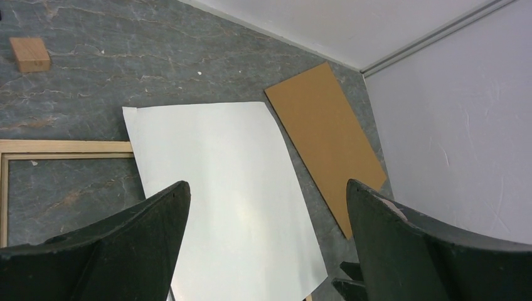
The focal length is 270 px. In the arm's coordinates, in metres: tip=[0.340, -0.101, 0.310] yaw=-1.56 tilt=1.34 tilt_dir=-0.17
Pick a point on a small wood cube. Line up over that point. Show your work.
Small wood cube: at (32, 56)
Going straight down, the gripper lands at: (134, 231)
Offset right in the image: about -0.156 m
Offset up in the image: about 0.190 m
Image right, in the arm's axes = (cos(yaw), sin(yaw)) = (cos(-1.56), sin(-1.56)) = (0.011, -1.000)
Image up, in the arm's axes = (-sin(yaw), cos(yaw)) = (1.000, 0.011)
Move = offset right * image right + offset up * image up = -0.156 * (0.011, -1.000) + 0.190 * (1.000, 0.011) = (0.188, 0.158) m
New position = tip + move = (0.340, -0.101) + (0.188, 0.158) = (0.528, 0.057) m
Distance to move = sqrt(0.188^2 + 0.158^2) = 0.246 m
Lined up before the move (within 0.02 m)? 0.246 >= 0.02, so no
